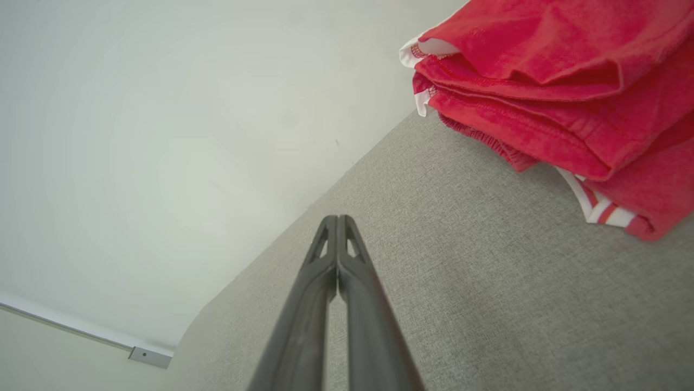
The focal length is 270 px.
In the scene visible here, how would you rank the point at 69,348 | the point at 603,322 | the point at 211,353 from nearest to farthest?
the point at 603,322
the point at 211,353
the point at 69,348

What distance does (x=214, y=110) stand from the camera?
49.0 centimetres

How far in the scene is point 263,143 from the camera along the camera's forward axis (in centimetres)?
52.8

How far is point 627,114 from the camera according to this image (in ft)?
0.341

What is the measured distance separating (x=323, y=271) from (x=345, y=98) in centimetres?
45.7

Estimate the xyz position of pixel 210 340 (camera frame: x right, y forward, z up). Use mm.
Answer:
(-205, 398, -220)

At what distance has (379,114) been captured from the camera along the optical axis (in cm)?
50.6

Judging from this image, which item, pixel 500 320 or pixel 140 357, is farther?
pixel 140 357

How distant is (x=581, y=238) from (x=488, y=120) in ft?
0.247

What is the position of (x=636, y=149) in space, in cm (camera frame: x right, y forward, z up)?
(11.6, 10.0, 1.8)

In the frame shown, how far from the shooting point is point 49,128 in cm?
49.0

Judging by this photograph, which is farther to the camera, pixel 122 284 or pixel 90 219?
pixel 122 284

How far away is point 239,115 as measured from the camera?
497 mm

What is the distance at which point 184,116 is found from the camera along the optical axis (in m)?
0.494

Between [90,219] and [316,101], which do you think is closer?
[316,101]

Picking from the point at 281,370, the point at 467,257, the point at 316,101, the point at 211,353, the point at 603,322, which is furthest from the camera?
the point at 316,101

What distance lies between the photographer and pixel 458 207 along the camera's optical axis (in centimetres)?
19.7

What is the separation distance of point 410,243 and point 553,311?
0.101 metres

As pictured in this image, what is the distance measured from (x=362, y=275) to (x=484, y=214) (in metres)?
0.137

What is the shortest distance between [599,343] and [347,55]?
465 millimetres

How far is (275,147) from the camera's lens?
534mm

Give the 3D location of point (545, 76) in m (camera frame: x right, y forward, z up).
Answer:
(0.093, 0.121, 0.056)

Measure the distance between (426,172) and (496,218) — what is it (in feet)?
0.289
